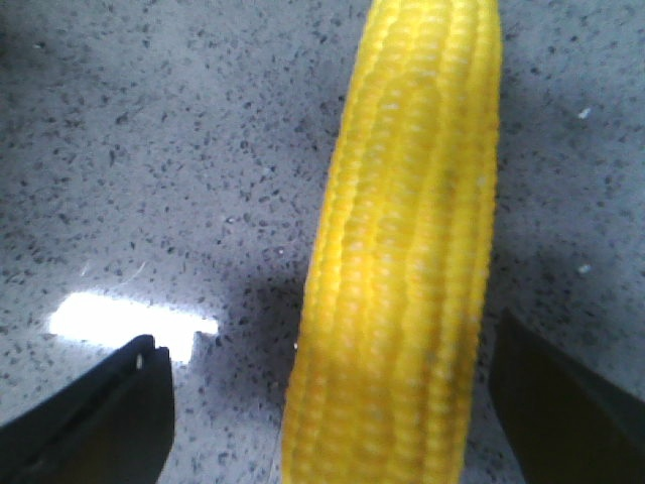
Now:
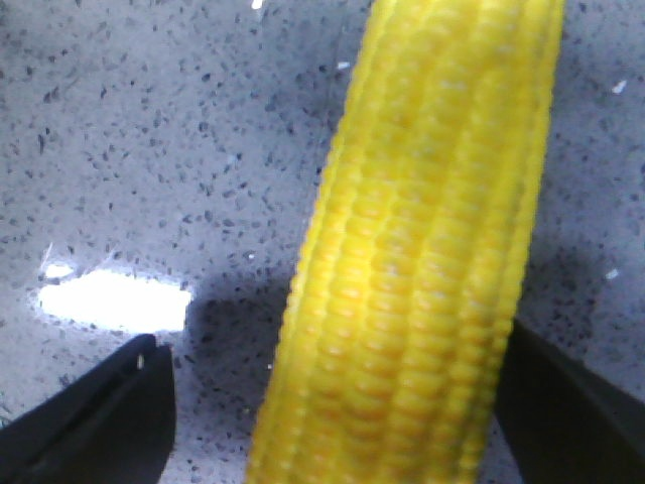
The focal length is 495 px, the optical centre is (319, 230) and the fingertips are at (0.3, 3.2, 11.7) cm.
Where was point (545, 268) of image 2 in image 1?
[527, 263]
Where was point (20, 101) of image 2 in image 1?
[96, 123]
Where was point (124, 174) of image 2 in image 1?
[179, 183]
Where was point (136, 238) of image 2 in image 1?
[187, 236]
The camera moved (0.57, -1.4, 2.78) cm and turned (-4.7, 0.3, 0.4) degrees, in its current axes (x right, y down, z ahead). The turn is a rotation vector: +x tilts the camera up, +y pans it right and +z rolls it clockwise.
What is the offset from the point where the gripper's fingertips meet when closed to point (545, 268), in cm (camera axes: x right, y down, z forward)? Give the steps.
Match in image 1: (527, 263)
Lens distortion: small
Without the rotation = (527, 263) rotated by (4.7, -0.3, -0.4) degrees = (524, 221)
Shift in y = 221 − 268 = -47 px
Pixels from centre = 221 − 230 = -9 px
Depth = (focal length × move down − pixels from centre × move ahead) ÷ shift = (495 × (-1.4) − (-9) × 2.78) ÷ (-47) = (-693 − (-25.02)) ÷ (-47) = -667.98 ÷ (-47) = 14.2 cm
Right of the camera = (x − centre x) × depth ÷ focal length = (545 − 319) × 14.2 ÷ 495 = 6.5 cm
Down from the camera = (y − centre y) × depth ÷ focal length = (268 − 230) × 14.2 ÷ 495 = 1.1 cm
Offset = (right, down, depth) − fingertips = (6.5, 1.1, 14.2) − (0.3, 3.2, 11.7) = (6.2, -2.1, 2.5) cm
Would closing now pinch that exact spot? no
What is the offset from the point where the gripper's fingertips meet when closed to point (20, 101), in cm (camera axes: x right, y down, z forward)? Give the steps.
Match in image 1: (96, 123)
Lens distortion: small
Without the rotation = (96, 123) rotated by (4.7, -0.3, -0.4) degrees = (87, 81)
Shift in x = 87 − 20 = 67 px
Pixels from centre = 87 − 319 = -232 px
Depth = (focal length × move right − pixels from centre × move ahead) ÷ shift = (495 × 0.57 − (-232) × 2.78) ÷ 67 = (282.15 − (-644.96)) ÷ 67 = 927.11 ÷ 67 = 13.8 cm
Right of the camera = (x − centre x) × depth ÷ focal length = (20 − 319) × 13.8 ÷ 495 = -8.3 cm
Down from the camera = (y − centre y) × depth ÷ focal length = (101 − 230) × 13.8 ÷ 495 = -3.6 cm
Offset = (right, down, depth) − fingertips = (-8.3, -3.6, 13.8) − (0.3, 3.2, 11.7) = (-8.6, -6.8, 2.1) cm
Would closing now pinch that exact spot? no
